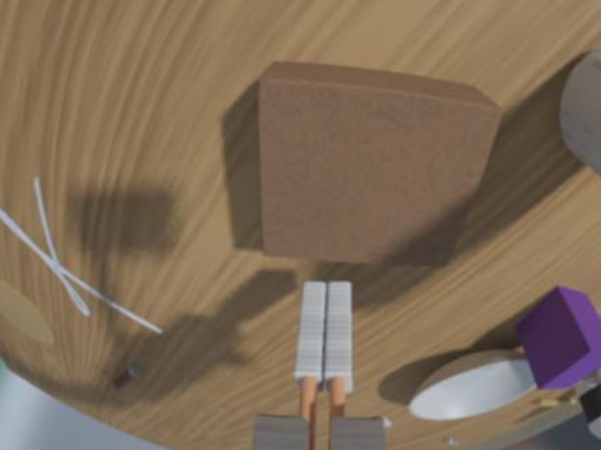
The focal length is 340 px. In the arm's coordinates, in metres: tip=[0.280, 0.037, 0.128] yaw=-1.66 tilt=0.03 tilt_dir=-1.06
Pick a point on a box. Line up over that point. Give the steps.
Box: at (367, 163)
Spot straight below the gripper: (329, 242)
Error right in the image ≈ 0.015 m
Error up in the image ≈ 0.057 m
Image right, in the arm's axes = (cos(yaw), sin(yaw)) = (cos(-1.66), sin(-1.66)) = (-0.089, -0.996)
Image up, in the arm's axes = (-sin(yaw), cos(yaw)) = (0.996, -0.089)
Move = error right × image right + error up × image up = 0.015 × (-0.089, -0.996) + 0.057 × (0.996, -0.089) = (0.055, -0.020) m
Goal = tip + move = (0.280, 0.037) + (0.055, -0.020) = (0.335, 0.017) m
Distance to move = √(0.055² + (-0.020)²) = 0.059 m
Lined up before moving (within 0.02 m)? 0.059 ≥ 0.02, so no
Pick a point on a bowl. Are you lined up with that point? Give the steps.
Bowl: at (473, 385)
Spot straight below the gripper: (329, 242)
Error right in the image ≈ 0.118 m
Error up in the image ≈ -0.177 m
Image right, in the arm's axes = (cos(yaw), sin(yaw)) = (cos(-1.66), sin(-1.66)) = (-0.089, -0.996)
Image up, in the arm's axes = (-sin(yaw), cos(yaw)) = (0.996, -0.089)
Move = error right × image right + error up × image up = 0.118 × (-0.089, -0.996) + (-0.177) × (0.996, -0.089) = (-0.187, -0.102) m
Goal = tip + move = (0.280, 0.037) + (-0.187, -0.102) = (0.093, -0.065) m
Distance to move = √((-0.187)² + (-0.102)²) = 0.213 m
Lined up (within 0.02 m)? 0.213 ≥ 0.02, so no
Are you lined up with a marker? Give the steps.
Marker: at (127, 376)
Spot straight below the gripper: (329, 242)
Error right in the image ≈ -0.203 m
Error up in the image ≈ -0.160 m
Image right, in the arm's axes = (cos(yaw), sin(yaw)) = (cos(-1.66), sin(-1.66)) = (-0.089, -0.996)
Image up, in the arm's axes = (-sin(yaw), cos(yaw)) = (0.996, -0.089)
Move = error right × image right + error up × image up = -0.203 × (-0.089, -0.996) + (-0.160) × (0.996, -0.089) = (-0.141, 0.216) m
Goal = tip + move = (0.280, 0.037) + (-0.141, 0.216) = (0.139, 0.253) m
Distance to move = √((-0.141)² + 0.216²) = 0.258 m
Lined up (within 0.02 m)? 0.258 ≥ 0.02, so no
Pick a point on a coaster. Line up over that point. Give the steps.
Coaster: at (18, 309)
Spot straight below the gripper: (329, 242)
Error right in the image ≈ -0.311 m
Error up in the image ≈ -0.086 m
Image right, in the arm's axes = (cos(yaw), sin(yaw)) = (cos(-1.66), sin(-1.66)) = (-0.089, -0.996)
Image up, in the arm's axes = (-sin(yaw), cos(yaw)) = (0.996, -0.089)
Move = error right × image right + error up × image up = -0.311 × (-0.089, -0.996) + (-0.086) × (0.996, -0.089) = (-0.058, 0.317) m
Goal = tip + move = (0.280, 0.037) + (-0.058, 0.317) = (0.222, 0.354) m
Distance to move = √((-0.058)² + 0.317²) = 0.322 m
Lined up before moving (within 0.02 m)? 0.322 ≥ 0.02, so no
